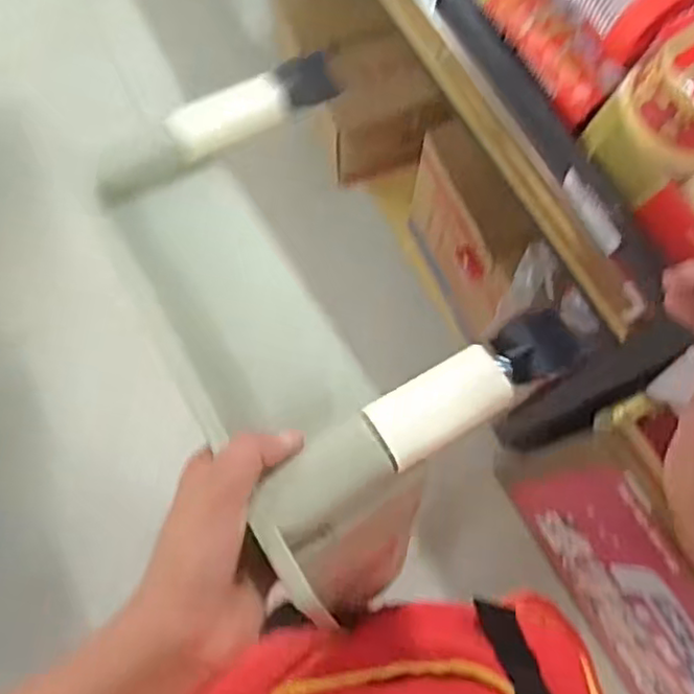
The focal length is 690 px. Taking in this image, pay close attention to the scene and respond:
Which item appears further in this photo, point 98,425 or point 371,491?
point 98,425

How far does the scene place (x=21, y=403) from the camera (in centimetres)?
164.1

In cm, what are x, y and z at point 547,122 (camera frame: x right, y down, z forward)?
(23.4, -26.4, 78.3)

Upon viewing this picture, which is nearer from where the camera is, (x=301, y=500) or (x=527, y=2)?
(x=301, y=500)

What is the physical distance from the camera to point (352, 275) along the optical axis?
1509mm

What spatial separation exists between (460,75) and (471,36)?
0.241ft

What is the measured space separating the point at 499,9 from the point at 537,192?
225mm

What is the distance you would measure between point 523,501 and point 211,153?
1.094m

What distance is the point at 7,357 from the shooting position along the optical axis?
1629 mm

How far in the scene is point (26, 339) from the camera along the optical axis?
5.345ft

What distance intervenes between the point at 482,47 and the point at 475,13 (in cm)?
4.1

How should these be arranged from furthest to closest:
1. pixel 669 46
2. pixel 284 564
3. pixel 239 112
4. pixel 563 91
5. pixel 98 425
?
pixel 98 425, pixel 563 91, pixel 669 46, pixel 239 112, pixel 284 564

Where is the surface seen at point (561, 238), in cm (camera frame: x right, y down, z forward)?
(26.4, -13.6, 84.0)

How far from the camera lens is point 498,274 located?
3.394 ft

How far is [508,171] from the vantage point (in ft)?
2.850

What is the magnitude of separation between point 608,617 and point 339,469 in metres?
1.084

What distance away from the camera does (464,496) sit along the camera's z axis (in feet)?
4.648

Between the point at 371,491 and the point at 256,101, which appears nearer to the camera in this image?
the point at 371,491

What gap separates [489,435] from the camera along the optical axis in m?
1.421

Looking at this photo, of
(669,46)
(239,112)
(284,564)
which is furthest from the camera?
(669,46)

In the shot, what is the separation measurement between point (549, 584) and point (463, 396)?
1.135 metres

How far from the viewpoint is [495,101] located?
2.739ft

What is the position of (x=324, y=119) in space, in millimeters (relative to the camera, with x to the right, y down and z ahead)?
(-42, -430, 1250)
